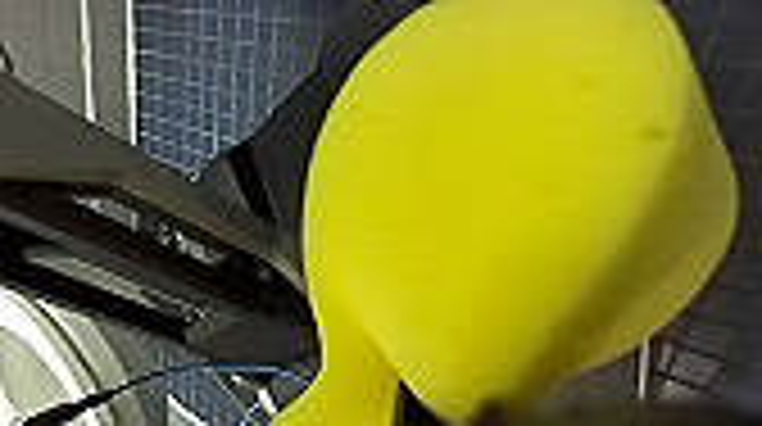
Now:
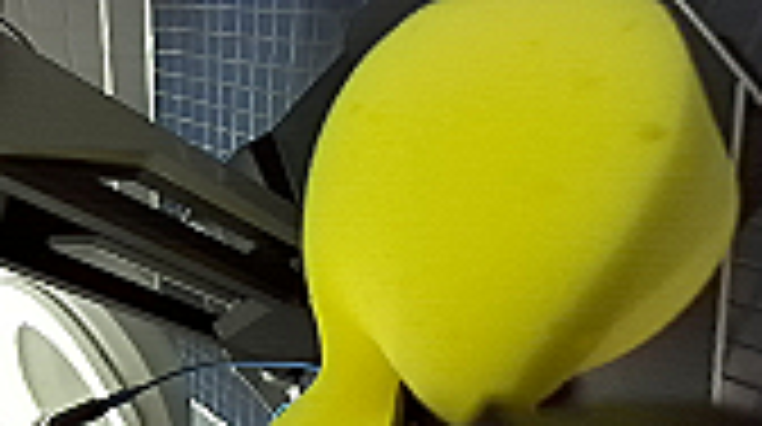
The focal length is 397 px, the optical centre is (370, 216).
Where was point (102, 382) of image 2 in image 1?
[79, 386]
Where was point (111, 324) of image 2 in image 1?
[88, 329]
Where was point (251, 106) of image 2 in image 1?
[234, 111]
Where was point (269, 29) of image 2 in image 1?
[251, 35]
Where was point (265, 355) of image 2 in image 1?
[234, 360]
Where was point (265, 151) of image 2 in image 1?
[242, 161]
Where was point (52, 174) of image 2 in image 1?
[28, 197]
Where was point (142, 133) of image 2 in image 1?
[116, 156]
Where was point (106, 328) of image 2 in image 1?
[83, 333]
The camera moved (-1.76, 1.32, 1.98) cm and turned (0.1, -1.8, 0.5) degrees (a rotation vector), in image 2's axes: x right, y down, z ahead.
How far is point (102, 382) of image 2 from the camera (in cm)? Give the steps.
In image 1: (79, 386)
Lens distortion: small
Without the rotation = (79, 386) rotated by (-0.1, 1.8, -0.5) degrees = (99, 385)
Parallax in x = 99 - 102 = -3 px, too small to triangulate
Depth by eye ≈ 55.6 cm
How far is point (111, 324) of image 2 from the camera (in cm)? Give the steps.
In image 1: (88, 329)
Lens distortion: small
Without the rotation = (88, 329) rotated by (-0.1, 1.8, -0.5) degrees = (107, 330)
Parallax in y = 330 - 324 = 6 px, too small to triangulate
Depth by eye ≈ 58.6 cm
